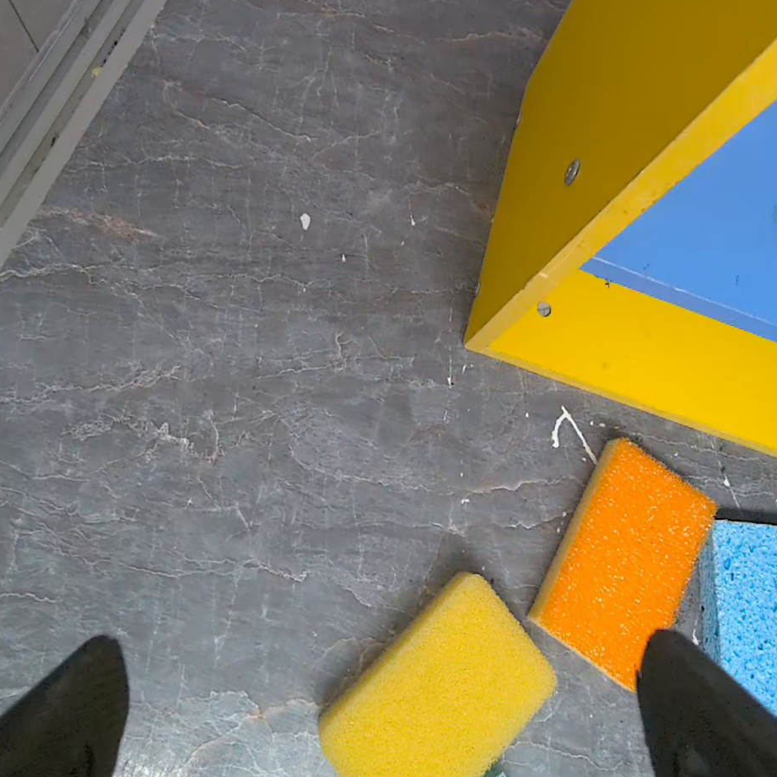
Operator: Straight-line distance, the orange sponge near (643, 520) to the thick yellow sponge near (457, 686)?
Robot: around 0.140 metres
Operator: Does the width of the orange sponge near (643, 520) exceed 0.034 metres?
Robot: yes
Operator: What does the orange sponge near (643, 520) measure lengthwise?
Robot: around 0.113 metres
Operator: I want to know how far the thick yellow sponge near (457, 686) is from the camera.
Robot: around 0.292 metres
